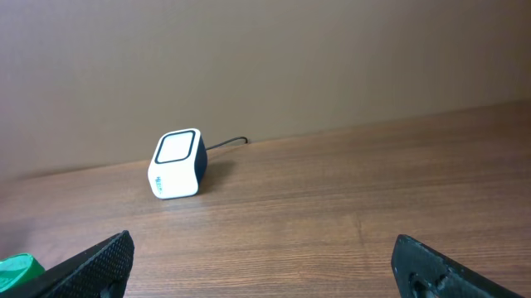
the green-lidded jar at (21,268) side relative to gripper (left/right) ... Left.
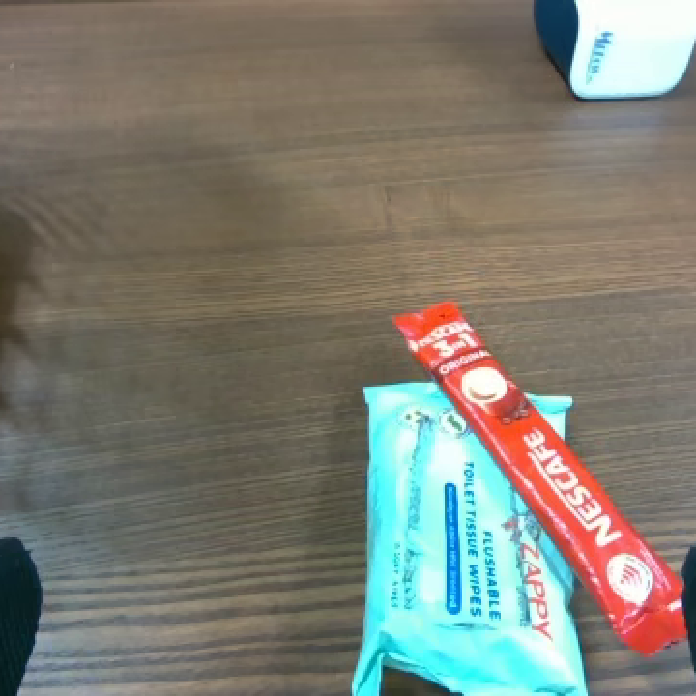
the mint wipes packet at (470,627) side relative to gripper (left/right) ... Right.
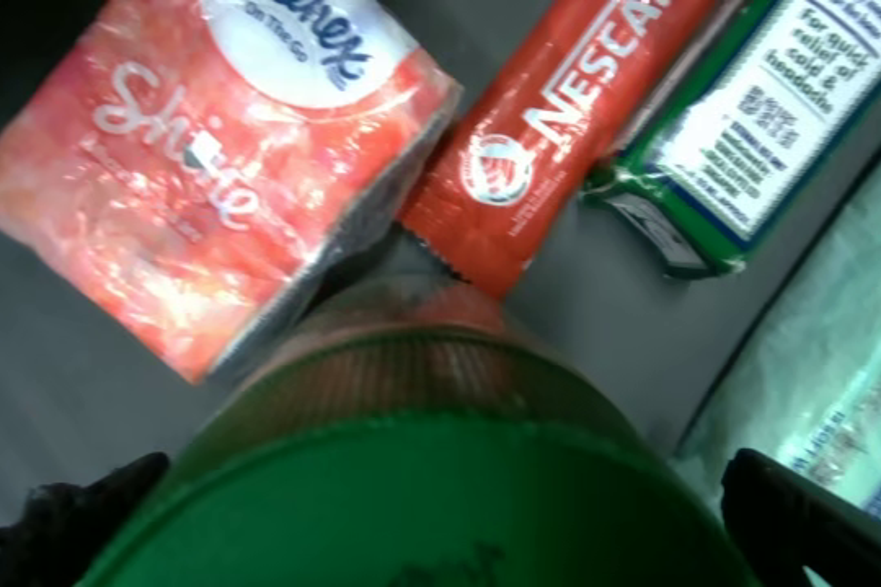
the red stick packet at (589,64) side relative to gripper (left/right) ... Right.
